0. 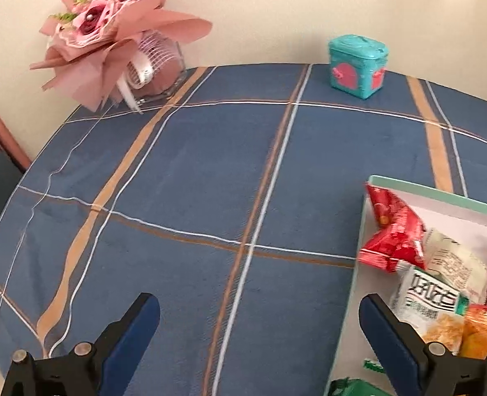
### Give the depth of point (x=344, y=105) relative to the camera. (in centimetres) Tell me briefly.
33.2 cm.

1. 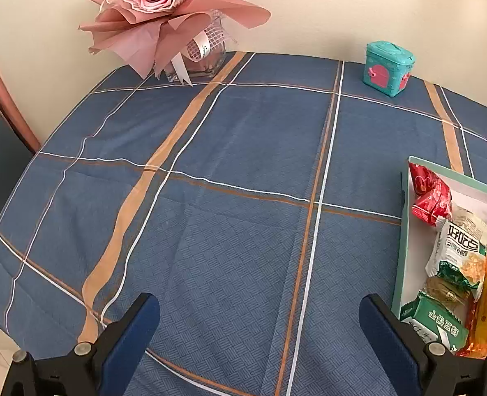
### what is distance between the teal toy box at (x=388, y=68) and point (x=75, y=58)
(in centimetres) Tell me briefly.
Somewhere around 93.7 cm.

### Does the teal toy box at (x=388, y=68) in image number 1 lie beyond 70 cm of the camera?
no

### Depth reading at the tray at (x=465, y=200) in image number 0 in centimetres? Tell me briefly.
Roughly 18.3 cm.

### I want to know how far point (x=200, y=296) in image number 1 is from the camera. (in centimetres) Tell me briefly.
Estimated at 23.1 cm.

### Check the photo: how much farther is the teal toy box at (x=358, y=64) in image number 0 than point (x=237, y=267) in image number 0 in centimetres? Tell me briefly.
7.7 cm more distance.

